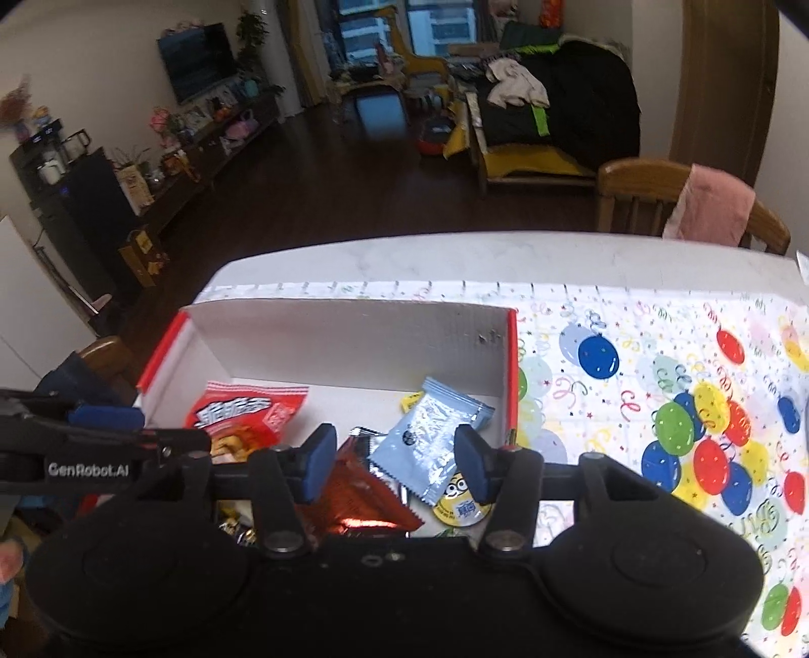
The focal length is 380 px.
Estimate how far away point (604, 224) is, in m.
0.627
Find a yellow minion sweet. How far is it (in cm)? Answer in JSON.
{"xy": [457, 506], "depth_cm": 25.3}
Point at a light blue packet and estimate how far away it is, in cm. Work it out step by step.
Pixel: (430, 440)
Opposite edges: (399, 483), (465, 394)
Size in the image = √((465 - 399)² + (483 - 394)²) = 111 px
True size ≈ 8.4 cm
Distance from the camera = focal length × true size / size in the image = 380 × 8.4 / 111 = 28.8 cm
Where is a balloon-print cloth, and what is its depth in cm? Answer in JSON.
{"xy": [658, 405], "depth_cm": 28.0}
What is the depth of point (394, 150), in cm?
249.2
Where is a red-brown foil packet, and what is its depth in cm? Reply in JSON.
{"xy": [364, 498], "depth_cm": 20.9}
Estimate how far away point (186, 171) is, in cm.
227.7
